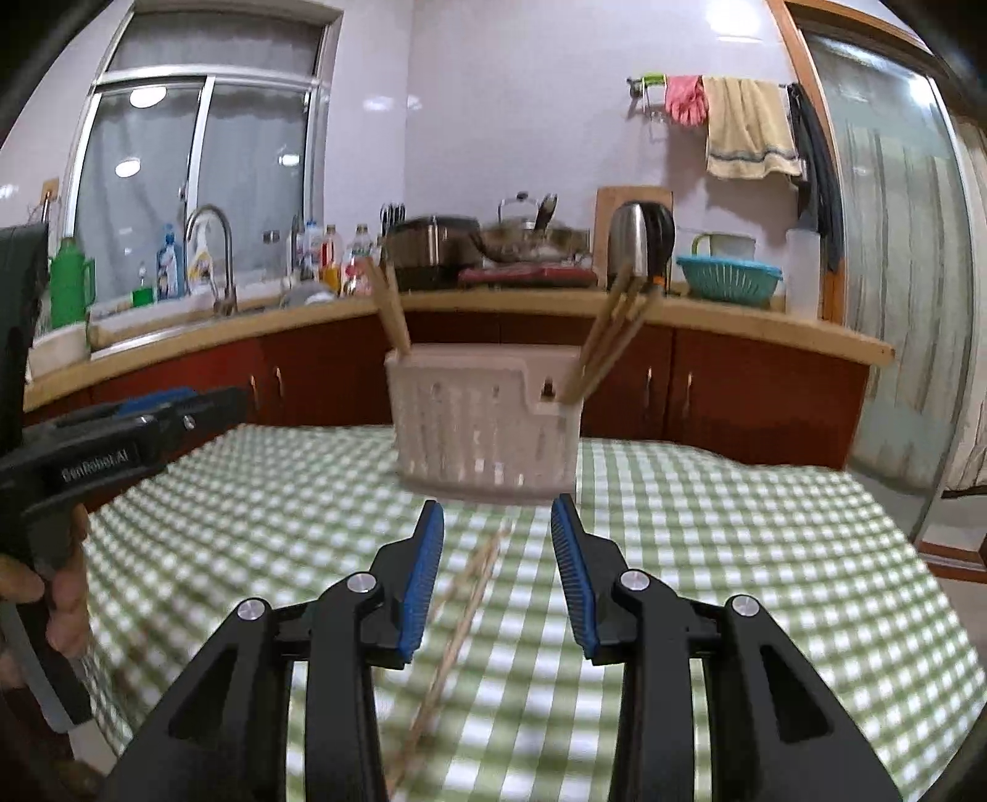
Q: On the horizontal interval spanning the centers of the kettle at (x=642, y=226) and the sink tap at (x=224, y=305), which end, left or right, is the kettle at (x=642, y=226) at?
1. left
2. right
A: 2. right
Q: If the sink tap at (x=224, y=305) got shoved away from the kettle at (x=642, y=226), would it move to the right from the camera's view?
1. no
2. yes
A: 1. no
